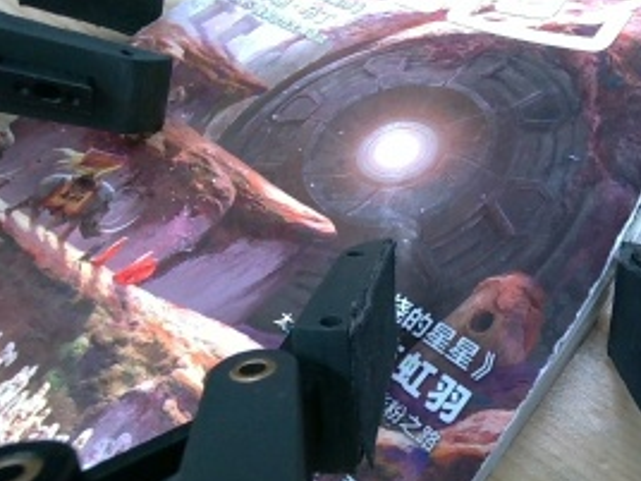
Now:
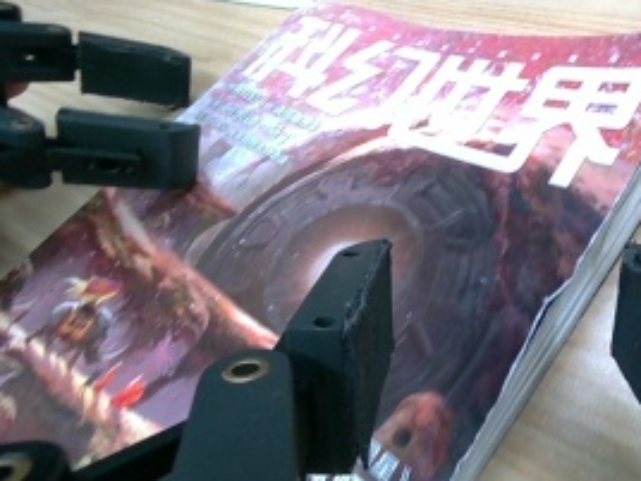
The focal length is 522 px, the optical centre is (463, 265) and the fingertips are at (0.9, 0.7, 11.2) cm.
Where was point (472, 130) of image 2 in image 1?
[547, 13]
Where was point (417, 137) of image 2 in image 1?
[481, 22]
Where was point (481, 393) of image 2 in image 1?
[579, 269]
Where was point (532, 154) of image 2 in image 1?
[622, 32]
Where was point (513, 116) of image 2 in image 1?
out of view
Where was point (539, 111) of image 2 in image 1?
out of view
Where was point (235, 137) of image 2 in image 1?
[264, 15]
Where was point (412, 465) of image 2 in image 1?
[497, 349]
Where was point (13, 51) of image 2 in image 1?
out of view
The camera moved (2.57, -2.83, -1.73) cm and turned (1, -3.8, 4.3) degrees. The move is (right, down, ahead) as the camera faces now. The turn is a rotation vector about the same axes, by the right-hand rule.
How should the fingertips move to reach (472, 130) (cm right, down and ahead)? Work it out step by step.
Match in image 1: (547, 13)
Lens distortion: small
Corrected for the turn = (547, 13) rotated by (-1, 3.8, -4.3) degrees = (563, 14)
Parallax in y = 14 − 130 = -116 px
Pixels from centre = 14 − 265 = -251 px
Depth = (focal length × move down − pixels from centre × move ahead) / parallax = (522 × (-2.83) − (-251) × (-1.73)) / (-116) = (-1477.26 − 434.23) / (-116) = -1911.49 / (-116) = 16.5 cm
Right of the camera = (x − centre x) × depth / focal length = (472 − 463) × 16.5 / 522 = 0.3 cm
Down from the camera = (y − centre y) × depth / focal length = (130 − 265) × 16.5 / 522 = -4.3 cm
Offset = (right, down, depth) − fingertips = (0.3, -4.3, 16.5) − (0.9, 0.7, 11.2) = (-0.6, -5.0, 5.3) cm
Between the fingers? no
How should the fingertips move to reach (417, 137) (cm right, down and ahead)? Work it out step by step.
Match in image 1: (481, 22)
Lens distortion: small
Corrected for the turn = (481, 22) rotated by (-1, 3.8, -4.3) degrees = (498, 30)
Parallax in y = 30 − 137 = -107 px
Pixels from centre = 30 − 265 = -235 px
Depth = (focal length × move down − pixels from centre × move ahead) / parallax = (522 × (-2.83) − (-235) × (-1.73)) / (-107) = (-1477.26 − 406.55) / (-107) = -1883.81 / (-107) = 17.6 cm
Right of the camera = (x − centre x) × depth / focal length = (417 − 463) × 17.6 / 522 = -1.6 cm
Down from the camera = (y − centre y) × depth / focal length = (137 − 265) × 17.6 / 522 = -4.3 cm
Offset = (right, down, depth) − fingertips = (-1.6, -4.3, 17.6) − (0.9, 0.7, 11.2) = (-2.5, -5.0, 6.4) cm
Between the fingers? no
